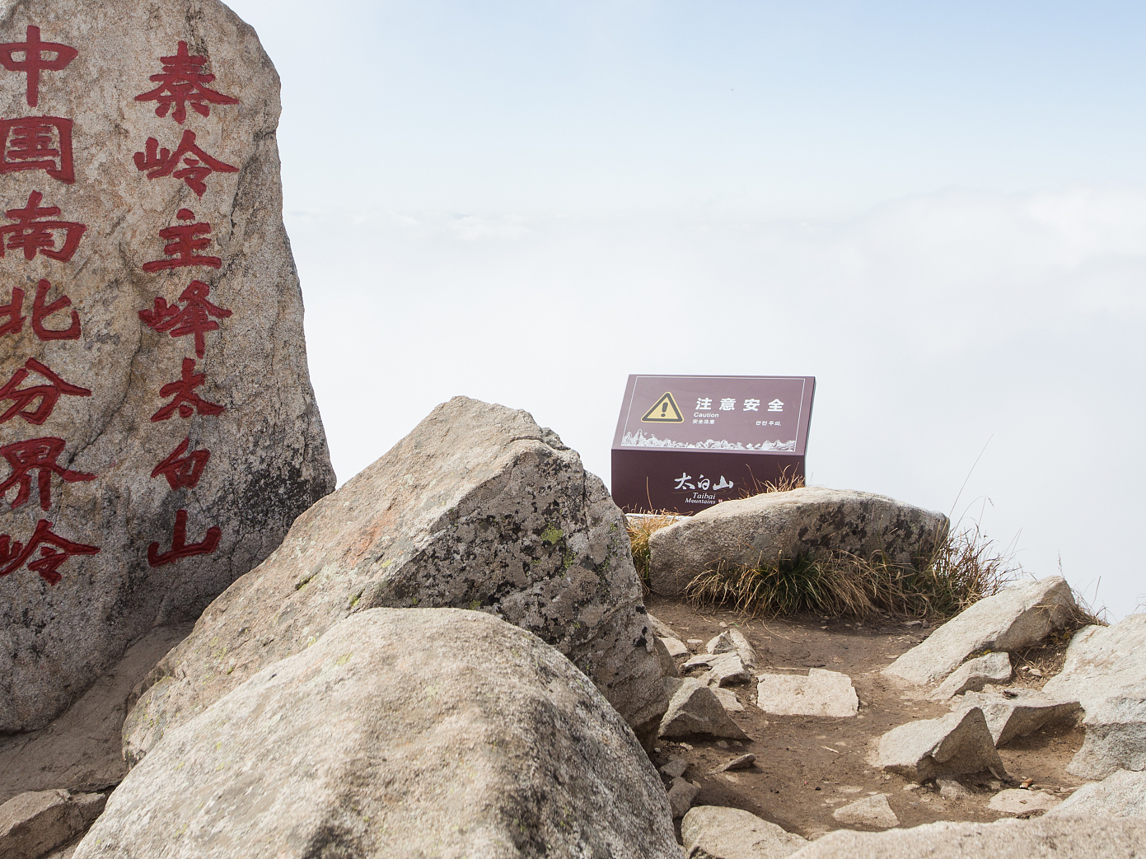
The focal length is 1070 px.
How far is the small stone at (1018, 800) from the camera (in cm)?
431.6
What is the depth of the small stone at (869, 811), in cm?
428.1
